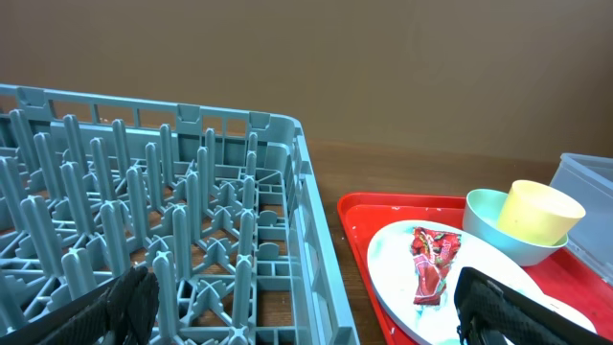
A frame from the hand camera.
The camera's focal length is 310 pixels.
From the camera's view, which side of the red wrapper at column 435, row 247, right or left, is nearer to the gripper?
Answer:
Left
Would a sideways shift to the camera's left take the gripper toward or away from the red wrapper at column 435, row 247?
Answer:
Away from
